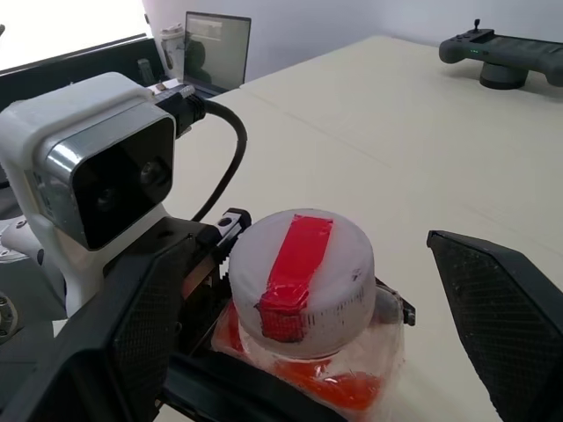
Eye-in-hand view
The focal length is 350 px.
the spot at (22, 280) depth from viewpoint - 6.5 in
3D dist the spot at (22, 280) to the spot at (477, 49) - 24.7 in
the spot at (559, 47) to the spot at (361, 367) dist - 23.4 in
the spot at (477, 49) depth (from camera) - 20.7 in
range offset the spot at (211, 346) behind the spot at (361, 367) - 0.9 in
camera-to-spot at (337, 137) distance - 19.1 in
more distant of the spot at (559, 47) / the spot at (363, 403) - the spot at (559, 47)
